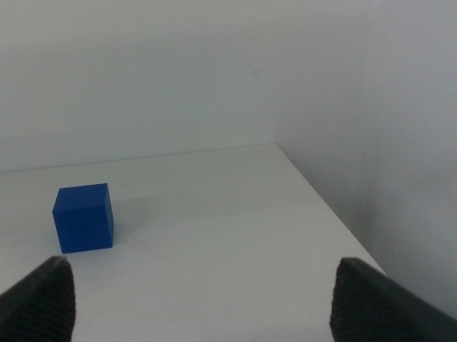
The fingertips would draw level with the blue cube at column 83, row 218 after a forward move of 29 cm.
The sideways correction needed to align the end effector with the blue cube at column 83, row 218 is 10 cm left.
